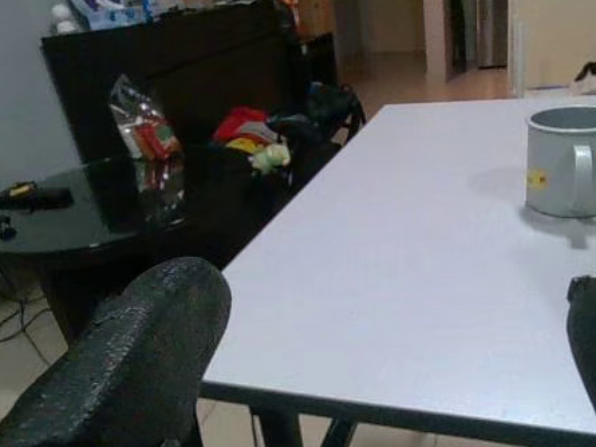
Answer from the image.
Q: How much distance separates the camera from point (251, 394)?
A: Roughly 33.7 centimetres from the viewpoint.
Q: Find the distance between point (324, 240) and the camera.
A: 49.8 centimetres or so.
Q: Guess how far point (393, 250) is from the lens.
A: Somewhere near 45.7 centimetres.
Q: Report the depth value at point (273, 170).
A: It's 144.1 centimetres away.
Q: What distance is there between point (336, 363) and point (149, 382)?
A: They're about 28.1 centimetres apart.
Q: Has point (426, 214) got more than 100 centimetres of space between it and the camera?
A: No.
